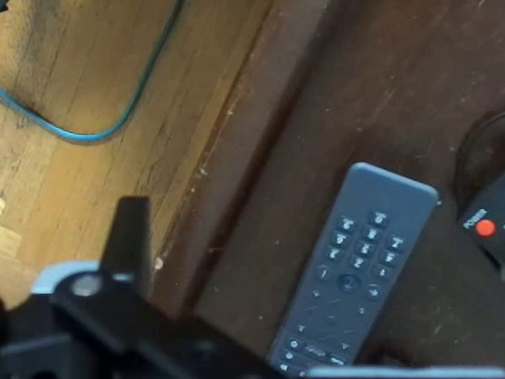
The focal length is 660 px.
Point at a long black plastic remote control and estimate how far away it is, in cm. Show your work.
Position in the image: (383, 204)
Opposite edges: (310, 259), (387, 293)
Size in the image = √((387 − 310)² + (293 − 259)²) = 84 px
True size ≈ 4.4 cm
Distance from the camera = focal length × true size / size in the image = 660 × 4.4 / 84 = 34.6 cm
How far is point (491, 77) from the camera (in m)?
0.330
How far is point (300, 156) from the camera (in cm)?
36.6
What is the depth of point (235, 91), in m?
0.333
